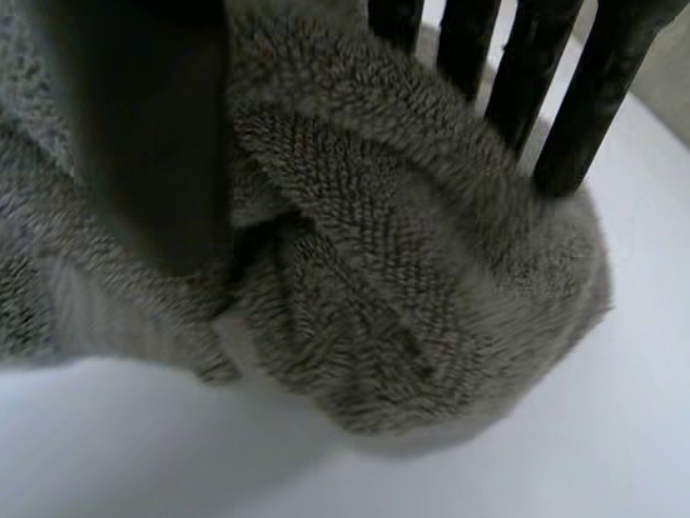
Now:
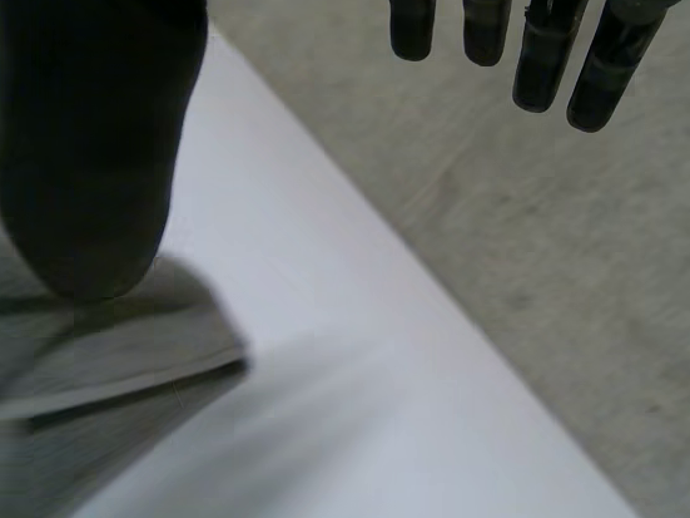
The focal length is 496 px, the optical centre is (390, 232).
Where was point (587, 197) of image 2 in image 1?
out of view
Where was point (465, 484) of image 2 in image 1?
out of view
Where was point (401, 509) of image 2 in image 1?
out of view
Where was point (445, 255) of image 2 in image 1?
out of view
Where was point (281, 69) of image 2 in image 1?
out of view
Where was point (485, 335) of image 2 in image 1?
out of view
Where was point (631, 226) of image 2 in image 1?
out of view
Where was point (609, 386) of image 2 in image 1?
out of view
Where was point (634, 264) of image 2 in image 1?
out of view
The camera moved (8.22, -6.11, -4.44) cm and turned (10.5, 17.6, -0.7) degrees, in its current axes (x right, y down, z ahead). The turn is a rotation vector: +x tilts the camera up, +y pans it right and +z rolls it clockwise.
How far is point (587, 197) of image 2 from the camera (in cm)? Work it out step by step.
Same point in image 1: out of view, so can't triangulate
Depth by eye: about 61.7 cm
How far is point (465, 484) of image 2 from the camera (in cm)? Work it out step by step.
Same point in image 1: out of view, so can't triangulate
Depth by eye: about 42.1 cm
